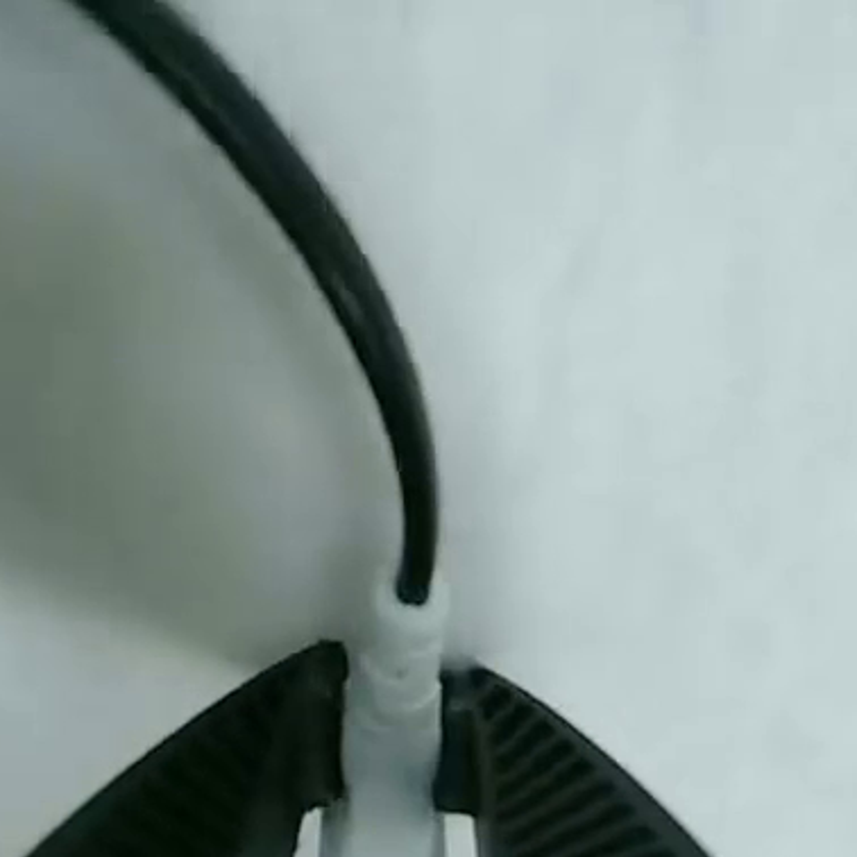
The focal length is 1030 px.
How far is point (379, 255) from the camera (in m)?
0.094
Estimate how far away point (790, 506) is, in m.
0.107
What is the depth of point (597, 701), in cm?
12.9
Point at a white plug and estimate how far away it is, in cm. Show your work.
Location: (382, 785)
Edge pixels: (340, 746), (440, 747)
Size in the image = sqrt((440 - 340)^2 + (747 - 746)^2) = 100 px
Real size ≈ 1.2 cm
Distance from the camera = focal length * real size / size in the image = 1030 * 1.2 / 100 = 12.4 cm
